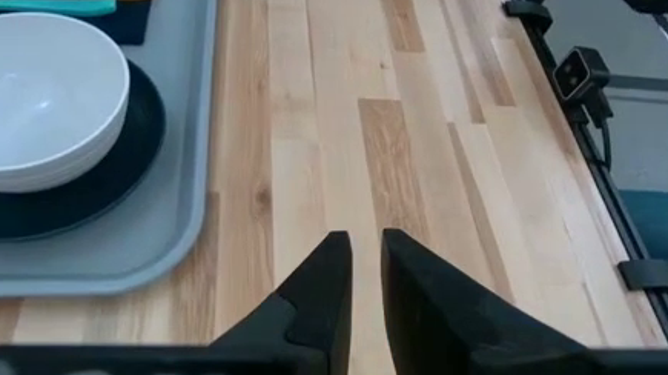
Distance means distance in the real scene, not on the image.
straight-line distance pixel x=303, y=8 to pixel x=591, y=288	41.2 cm.
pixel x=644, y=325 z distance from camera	42.4 cm.
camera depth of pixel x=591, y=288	43.4 cm.
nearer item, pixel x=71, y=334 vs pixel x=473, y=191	Pixel x=71, y=334.
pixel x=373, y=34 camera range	56.2 cm.
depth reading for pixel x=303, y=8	56.5 cm.
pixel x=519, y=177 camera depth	48.6 cm.
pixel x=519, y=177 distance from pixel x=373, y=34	22.6 cm.
